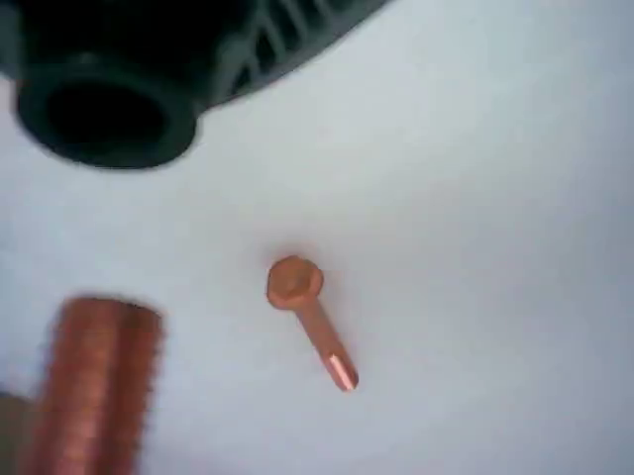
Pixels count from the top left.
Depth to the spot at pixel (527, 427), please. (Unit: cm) Its depth is about 23.8 centimetres.
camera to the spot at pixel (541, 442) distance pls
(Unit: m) I'd say 0.232 metres.
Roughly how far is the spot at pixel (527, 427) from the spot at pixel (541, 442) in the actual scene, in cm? That's roughly 0.9 centimetres.
